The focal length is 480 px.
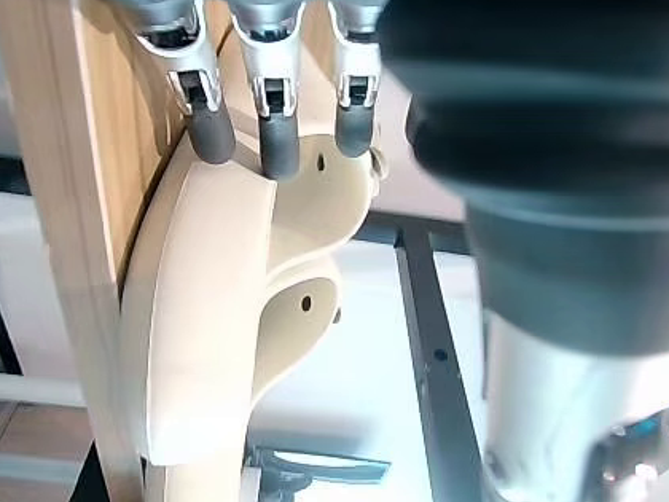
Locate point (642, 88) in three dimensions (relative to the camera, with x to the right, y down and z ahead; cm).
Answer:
(2.7, -1.4, 4.4)

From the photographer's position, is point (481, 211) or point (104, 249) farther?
point (104, 249)

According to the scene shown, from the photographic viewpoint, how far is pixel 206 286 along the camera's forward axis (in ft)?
0.39

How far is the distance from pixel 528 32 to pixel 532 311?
0.04 metres

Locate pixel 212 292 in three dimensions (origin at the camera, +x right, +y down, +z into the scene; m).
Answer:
(-0.031, 0.010, 0.119)

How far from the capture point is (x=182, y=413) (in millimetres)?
123

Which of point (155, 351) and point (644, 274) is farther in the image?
point (155, 351)

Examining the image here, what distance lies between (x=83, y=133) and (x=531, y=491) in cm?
11.5

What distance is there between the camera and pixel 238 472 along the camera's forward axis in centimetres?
14.7

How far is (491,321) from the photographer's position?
73 mm

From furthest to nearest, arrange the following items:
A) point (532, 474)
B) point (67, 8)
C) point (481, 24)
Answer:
point (532, 474) > point (67, 8) > point (481, 24)

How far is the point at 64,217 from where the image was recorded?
0.10m

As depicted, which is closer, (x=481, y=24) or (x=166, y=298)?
(x=481, y=24)

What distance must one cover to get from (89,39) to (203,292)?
0.06 metres

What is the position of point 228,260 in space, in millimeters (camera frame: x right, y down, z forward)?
(-28, 2, 124)

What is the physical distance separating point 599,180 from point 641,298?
19mm

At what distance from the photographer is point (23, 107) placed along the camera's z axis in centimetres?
8.2

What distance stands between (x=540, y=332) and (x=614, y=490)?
46mm

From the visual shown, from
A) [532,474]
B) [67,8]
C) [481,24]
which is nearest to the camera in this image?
[481,24]

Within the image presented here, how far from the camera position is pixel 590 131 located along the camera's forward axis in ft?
0.15

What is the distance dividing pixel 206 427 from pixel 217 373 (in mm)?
16

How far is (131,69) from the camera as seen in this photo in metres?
0.09

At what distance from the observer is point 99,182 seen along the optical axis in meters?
0.09
